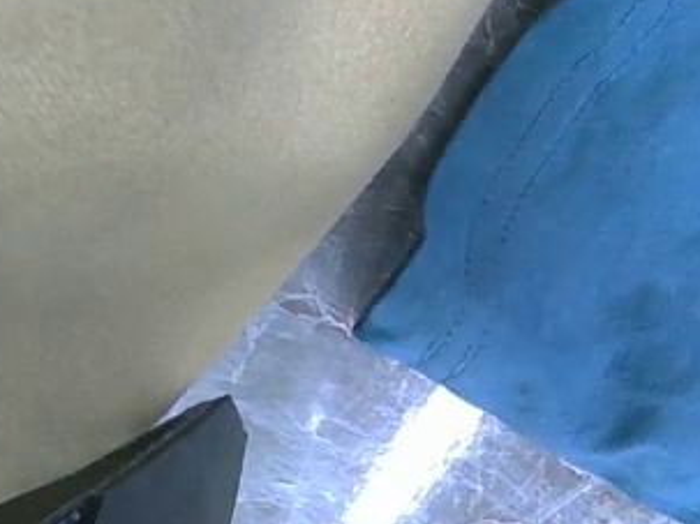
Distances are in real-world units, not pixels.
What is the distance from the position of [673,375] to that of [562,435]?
0.027m

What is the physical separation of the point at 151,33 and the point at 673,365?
13.8cm

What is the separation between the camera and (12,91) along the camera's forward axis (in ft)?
0.241

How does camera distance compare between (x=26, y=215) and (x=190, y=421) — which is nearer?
(x=26, y=215)

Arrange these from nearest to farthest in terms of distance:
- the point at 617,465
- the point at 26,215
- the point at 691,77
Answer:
the point at 26,215 → the point at 691,77 → the point at 617,465

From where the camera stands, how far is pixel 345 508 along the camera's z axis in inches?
7.53

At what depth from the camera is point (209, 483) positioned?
0.139 meters

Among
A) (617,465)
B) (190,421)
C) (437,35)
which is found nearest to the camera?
(437,35)

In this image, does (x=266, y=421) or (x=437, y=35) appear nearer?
(x=437, y=35)

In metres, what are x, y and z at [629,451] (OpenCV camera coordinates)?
(0.060, 0.041, 0.186)

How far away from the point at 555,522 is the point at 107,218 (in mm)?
137

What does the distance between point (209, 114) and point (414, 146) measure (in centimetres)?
8.6

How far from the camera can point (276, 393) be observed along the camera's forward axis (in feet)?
0.605

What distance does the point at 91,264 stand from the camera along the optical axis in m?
0.096

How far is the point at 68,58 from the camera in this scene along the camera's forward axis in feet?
0.245

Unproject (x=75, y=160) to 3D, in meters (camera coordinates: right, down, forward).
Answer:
(-0.023, -0.009, 0.083)

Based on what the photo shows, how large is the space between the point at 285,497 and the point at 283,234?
3.64 inches

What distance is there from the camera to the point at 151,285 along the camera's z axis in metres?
0.105

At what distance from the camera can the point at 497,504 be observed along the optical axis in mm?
191

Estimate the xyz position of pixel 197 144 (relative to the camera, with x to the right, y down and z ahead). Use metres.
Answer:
(-0.014, -0.011, 0.091)

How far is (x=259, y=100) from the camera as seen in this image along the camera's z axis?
94 millimetres

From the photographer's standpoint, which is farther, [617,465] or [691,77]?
[617,465]

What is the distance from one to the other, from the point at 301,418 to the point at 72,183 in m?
0.109
